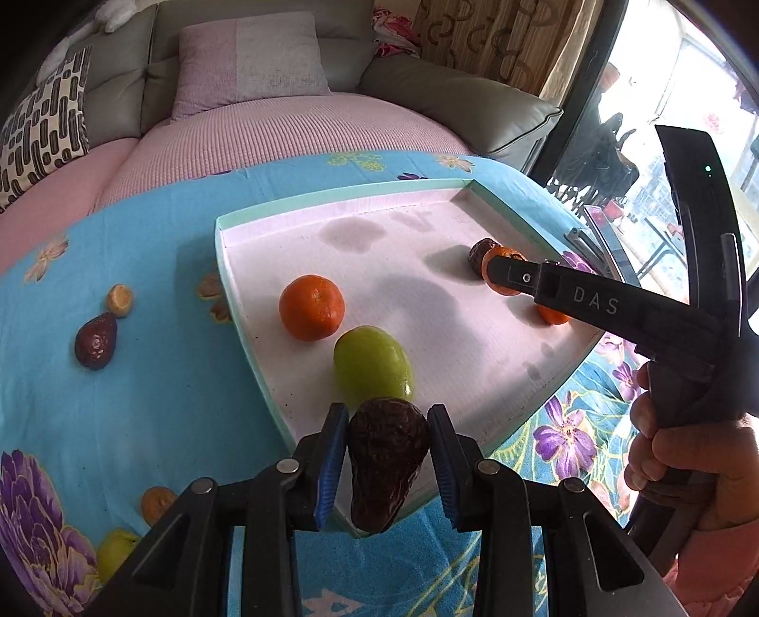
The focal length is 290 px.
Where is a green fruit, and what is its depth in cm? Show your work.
Location: (373, 368)
Edges: (333, 373), (408, 359)
Apparent span = √((408 - 333)² + (373 - 359)²) = 76 px
Real span ≈ 3.8 cm
Distance from the camera = focal length · real span / apparent span = 290 · 3.8 / 76 = 14.5 cm
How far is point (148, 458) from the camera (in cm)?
11.2
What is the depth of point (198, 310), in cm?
17.4
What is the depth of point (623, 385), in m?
0.217
